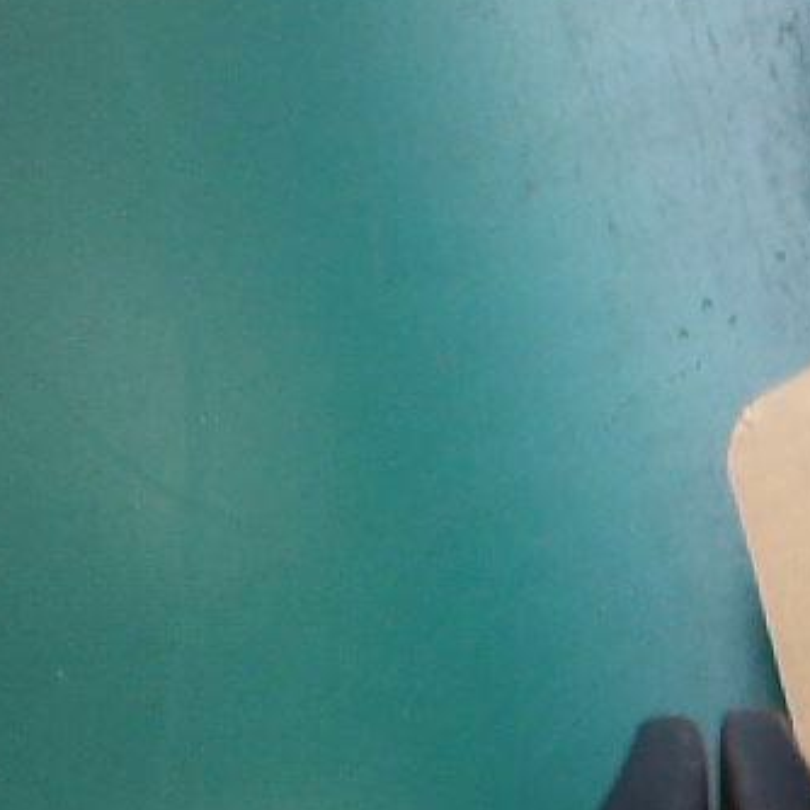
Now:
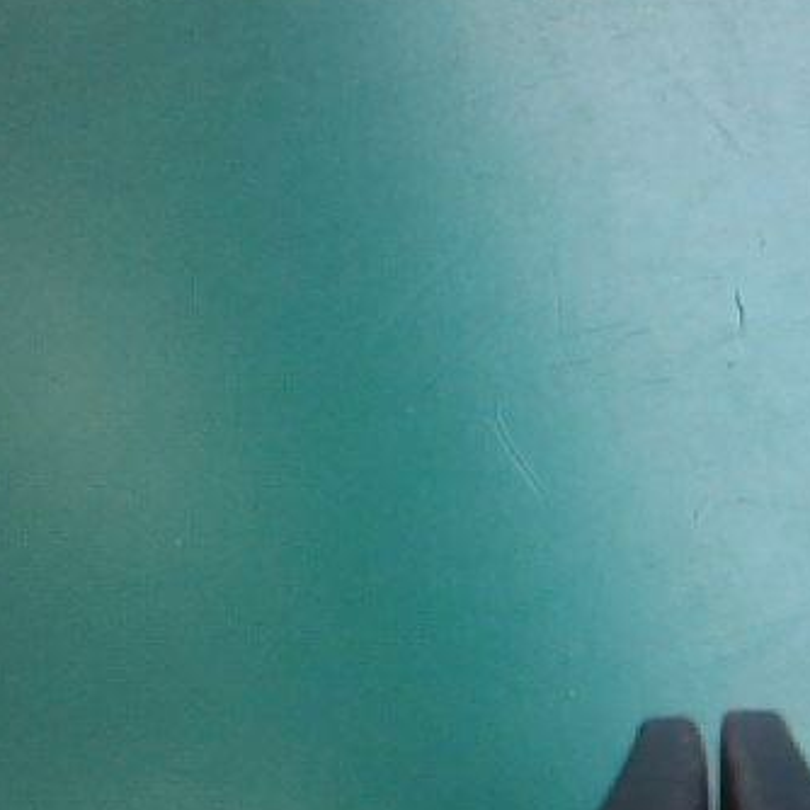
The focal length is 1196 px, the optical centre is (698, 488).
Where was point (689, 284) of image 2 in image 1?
hidden
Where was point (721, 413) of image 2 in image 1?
out of view
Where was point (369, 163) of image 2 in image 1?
[539, 623]
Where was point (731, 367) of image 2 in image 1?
hidden
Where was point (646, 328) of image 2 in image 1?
hidden
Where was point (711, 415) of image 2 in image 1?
out of view
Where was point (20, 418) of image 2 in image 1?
out of view
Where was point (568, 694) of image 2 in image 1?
out of view
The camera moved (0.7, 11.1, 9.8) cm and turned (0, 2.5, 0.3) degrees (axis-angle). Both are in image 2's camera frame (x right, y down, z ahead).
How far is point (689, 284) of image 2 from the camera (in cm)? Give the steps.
Match in image 1: hidden, so can't triangulate
Estimated depth: about 24.7 cm
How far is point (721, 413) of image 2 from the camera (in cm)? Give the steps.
Match in image 1: out of view, so can't triangulate
Estimated depth: about 23.8 cm
